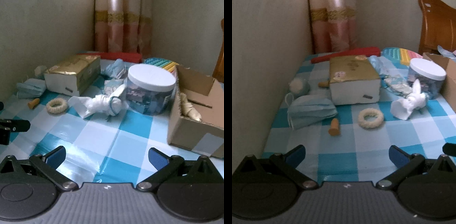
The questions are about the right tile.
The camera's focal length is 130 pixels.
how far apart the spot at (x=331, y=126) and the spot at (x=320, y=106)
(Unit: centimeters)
4.0 cm
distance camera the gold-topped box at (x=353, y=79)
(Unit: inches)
8.6 in
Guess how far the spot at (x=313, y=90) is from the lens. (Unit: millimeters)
306 mm
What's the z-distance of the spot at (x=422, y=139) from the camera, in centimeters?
18.6 cm
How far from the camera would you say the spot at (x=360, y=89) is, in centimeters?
23.2 cm
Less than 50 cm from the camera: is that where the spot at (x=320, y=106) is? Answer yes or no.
Yes
